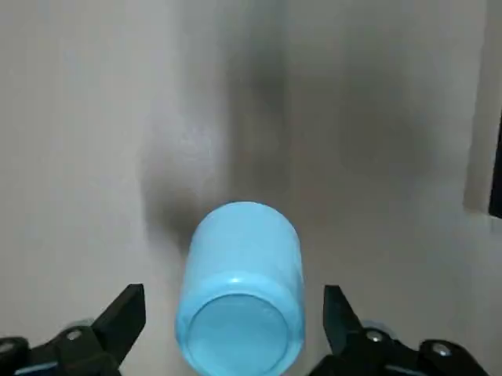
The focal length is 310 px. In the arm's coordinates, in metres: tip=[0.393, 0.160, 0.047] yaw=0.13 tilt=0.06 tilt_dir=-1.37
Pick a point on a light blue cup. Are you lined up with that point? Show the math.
Light blue cup: at (241, 294)
Where the gripper would land: (236, 290)
Gap right in the image ≈ 0.004 m
Gap up in the image ≈ 0.016 m
Image right, in the arm's axes = (cos(yaw), sin(yaw)) = (cos(0.13), sin(0.13)) = (0.992, 0.130)
Image up, in the arm's axes = (-sin(yaw), cos(yaw)) = (-0.130, 0.992)
Move = gap right * image right + gap up * image up = 0.004 * (0.992, 0.130) + 0.016 * (-0.130, 0.992) = (0.002, 0.016) m
New position = tip + move = (0.393, 0.160) + (0.002, 0.016) = (0.395, 0.176) m
Distance to move = sqrt(0.002^2 + 0.016^2) = 0.016 m
Lined up (within 0.02 m)? 0.016 < 0.02, so yes
